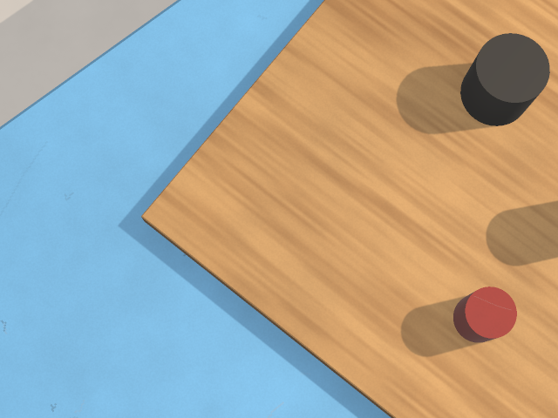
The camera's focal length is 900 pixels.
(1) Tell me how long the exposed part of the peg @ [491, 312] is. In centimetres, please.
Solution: 2.4
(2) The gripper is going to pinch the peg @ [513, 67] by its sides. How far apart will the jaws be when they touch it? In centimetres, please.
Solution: 3.0
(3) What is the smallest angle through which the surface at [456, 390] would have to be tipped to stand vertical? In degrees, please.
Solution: 90
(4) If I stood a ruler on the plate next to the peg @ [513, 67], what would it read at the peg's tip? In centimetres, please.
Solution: 3.0
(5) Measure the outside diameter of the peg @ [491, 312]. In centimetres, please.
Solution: 2.0
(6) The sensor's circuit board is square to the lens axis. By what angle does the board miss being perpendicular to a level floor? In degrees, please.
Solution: 77
